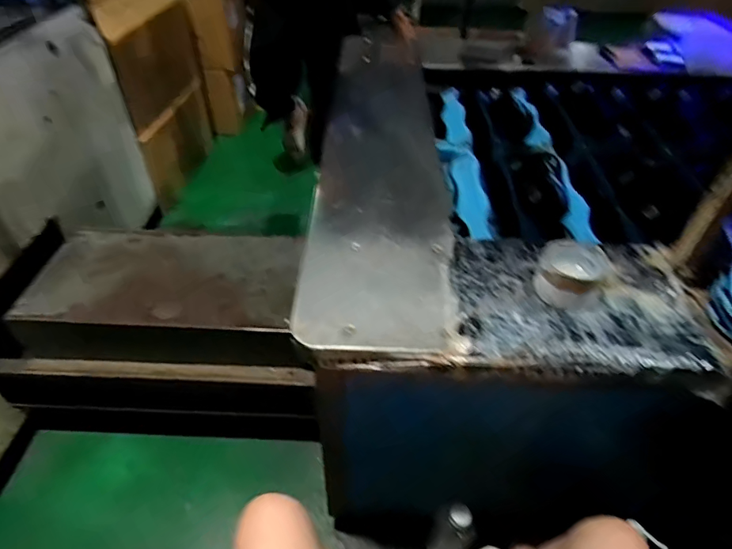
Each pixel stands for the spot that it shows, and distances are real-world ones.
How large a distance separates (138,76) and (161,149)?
223 mm

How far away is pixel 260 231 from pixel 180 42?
2.147 ft

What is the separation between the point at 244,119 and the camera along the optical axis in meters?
1.798

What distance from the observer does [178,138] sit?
1.547 meters

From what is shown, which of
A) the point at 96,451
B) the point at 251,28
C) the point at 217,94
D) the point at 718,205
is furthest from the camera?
the point at 217,94

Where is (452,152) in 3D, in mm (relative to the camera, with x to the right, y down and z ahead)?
(163, -230, 870)

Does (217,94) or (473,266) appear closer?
(473,266)

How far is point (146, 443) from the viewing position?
1.046 metres

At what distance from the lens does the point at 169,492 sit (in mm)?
991

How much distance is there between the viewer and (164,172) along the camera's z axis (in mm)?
1522

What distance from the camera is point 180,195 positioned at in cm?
158.7

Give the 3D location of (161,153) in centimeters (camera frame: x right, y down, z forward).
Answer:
(-65.6, -38.8, 148.3)

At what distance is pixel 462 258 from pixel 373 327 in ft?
0.560

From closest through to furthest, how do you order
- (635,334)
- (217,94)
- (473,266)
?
(635,334) < (473,266) < (217,94)

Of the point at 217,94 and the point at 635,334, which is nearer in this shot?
the point at 635,334

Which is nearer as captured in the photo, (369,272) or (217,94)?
(369,272)

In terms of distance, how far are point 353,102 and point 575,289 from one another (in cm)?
84.2

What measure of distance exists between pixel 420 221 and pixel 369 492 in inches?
18.80

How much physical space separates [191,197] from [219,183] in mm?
109

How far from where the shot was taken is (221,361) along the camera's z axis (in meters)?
0.959

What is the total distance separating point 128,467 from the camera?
3.373 feet

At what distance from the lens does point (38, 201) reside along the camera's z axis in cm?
103.2

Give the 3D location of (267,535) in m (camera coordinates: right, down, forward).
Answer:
(-0.119, 0.318, 0.552)
